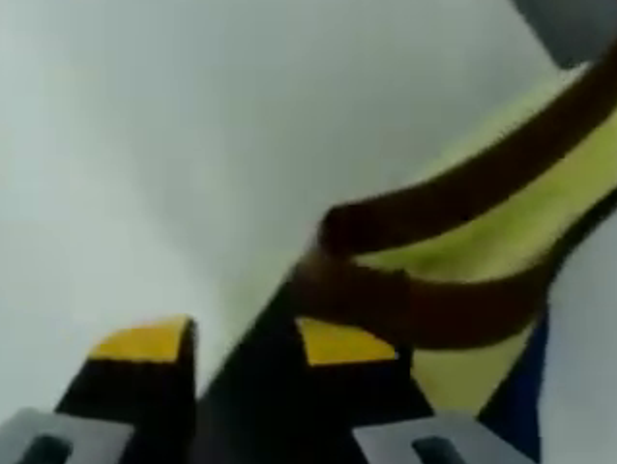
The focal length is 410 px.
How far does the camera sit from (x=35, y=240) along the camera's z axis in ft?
0.476

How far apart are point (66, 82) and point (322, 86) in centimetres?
11.1

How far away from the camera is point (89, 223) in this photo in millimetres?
150

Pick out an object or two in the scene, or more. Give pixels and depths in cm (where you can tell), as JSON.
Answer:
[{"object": "white table", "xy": [49, 45], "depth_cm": 14.2}, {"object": "garment", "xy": [515, 207]}]

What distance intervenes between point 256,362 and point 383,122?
11.1cm

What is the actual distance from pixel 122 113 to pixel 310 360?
0.122 m

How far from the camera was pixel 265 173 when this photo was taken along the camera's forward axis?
161mm

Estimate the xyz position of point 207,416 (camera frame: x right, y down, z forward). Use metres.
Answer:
(-0.037, 0.078, 0.155)

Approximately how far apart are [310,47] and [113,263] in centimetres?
12.3

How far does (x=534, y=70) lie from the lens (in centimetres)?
18.5

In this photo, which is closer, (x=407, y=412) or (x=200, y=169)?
(x=407, y=412)

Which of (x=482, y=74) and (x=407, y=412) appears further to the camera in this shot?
(x=482, y=74)

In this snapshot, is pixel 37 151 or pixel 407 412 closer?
pixel 407 412

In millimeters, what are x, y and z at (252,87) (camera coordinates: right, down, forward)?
(-22, -59, 159)

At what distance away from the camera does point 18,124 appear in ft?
0.464

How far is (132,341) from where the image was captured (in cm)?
9.2

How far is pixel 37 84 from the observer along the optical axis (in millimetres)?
142

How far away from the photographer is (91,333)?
151mm
